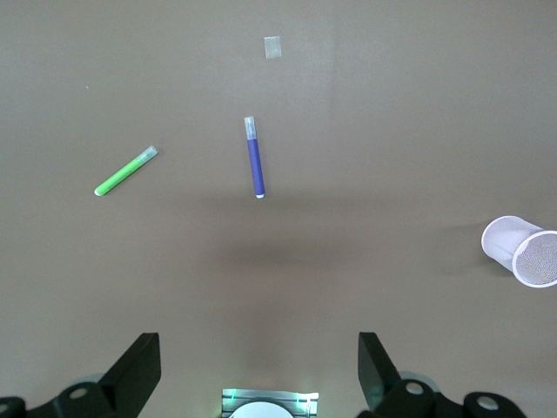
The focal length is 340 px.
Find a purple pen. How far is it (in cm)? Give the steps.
Position in the image: (255, 158)
Edges: (248, 116), (260, 197)
Span in pixels = sqrt((260 - 248)**2 + (197 - 116)**2) = 82 px
Actual span ~ 13.0 cm
Depth = focal length * actual span / span in pixels = 340 * 13.0 / 82 = 53.9 cm
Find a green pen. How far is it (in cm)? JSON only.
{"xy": [124, 172], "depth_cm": 56.0}
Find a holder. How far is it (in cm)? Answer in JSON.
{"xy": [520, 251], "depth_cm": 47.9}
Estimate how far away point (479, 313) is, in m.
0.61
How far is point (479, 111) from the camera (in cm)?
51.5
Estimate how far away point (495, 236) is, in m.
0.54
